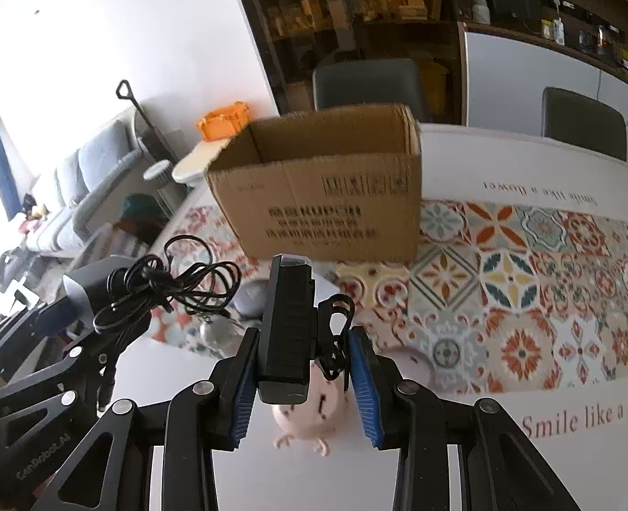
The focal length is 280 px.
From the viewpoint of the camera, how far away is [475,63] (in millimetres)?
707

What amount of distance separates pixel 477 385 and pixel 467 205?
0.272 meters

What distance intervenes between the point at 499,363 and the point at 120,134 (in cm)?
239.6

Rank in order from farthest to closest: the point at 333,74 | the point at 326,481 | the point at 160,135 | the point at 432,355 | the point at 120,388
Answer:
the point at 160,135
the point at 333,74
the point at 120,388
the point at 432,355
the point at 326,481

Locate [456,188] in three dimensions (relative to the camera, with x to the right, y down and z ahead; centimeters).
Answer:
(23.7, -11.2, 41.2)

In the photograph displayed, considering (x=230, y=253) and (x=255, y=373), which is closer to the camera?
(x=255, y=373)

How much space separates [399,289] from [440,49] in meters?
1.192

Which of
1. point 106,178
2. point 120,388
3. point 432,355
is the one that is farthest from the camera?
point 106,178

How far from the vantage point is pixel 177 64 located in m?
1.321

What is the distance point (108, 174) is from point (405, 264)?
6.480 feet

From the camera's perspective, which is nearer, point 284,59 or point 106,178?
point 284,59

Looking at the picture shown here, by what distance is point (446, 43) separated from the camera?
0.828m

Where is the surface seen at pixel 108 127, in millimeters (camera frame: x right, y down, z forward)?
(-1597, -1025, 1577)

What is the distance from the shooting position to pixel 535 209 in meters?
0.345

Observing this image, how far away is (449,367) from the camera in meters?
0.240

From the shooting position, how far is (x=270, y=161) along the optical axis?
42.0 centimetres

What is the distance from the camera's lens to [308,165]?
256 mm

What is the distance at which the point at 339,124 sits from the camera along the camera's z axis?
1.173ft

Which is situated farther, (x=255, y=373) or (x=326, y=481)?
(x=326, y=481)

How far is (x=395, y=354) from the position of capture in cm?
24.0

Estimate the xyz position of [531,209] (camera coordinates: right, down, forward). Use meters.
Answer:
(0.353, -0.078, 0.347)

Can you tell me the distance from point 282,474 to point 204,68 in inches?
74.54

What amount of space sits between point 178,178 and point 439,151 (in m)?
1.260
